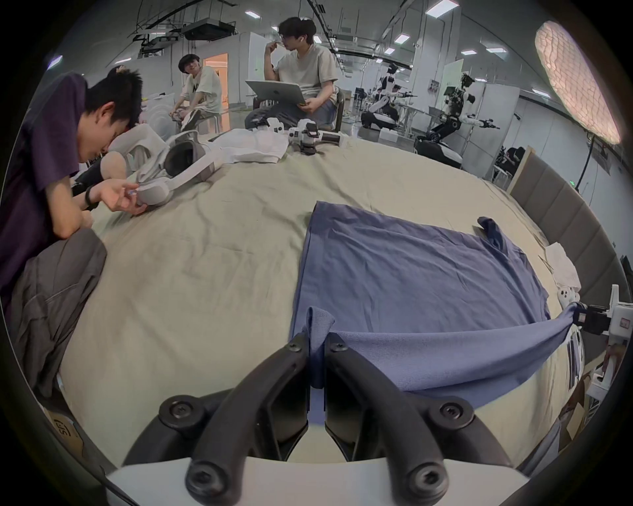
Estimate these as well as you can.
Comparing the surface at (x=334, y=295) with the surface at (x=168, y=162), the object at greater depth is the surface at (x=168, y=162).
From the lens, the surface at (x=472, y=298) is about 23.9cm away.
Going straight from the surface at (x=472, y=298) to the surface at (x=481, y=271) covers 9.2cm.
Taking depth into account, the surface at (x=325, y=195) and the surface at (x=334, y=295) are 22.9cm apart.
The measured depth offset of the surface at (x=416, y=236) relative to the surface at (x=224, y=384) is 17.4cm.
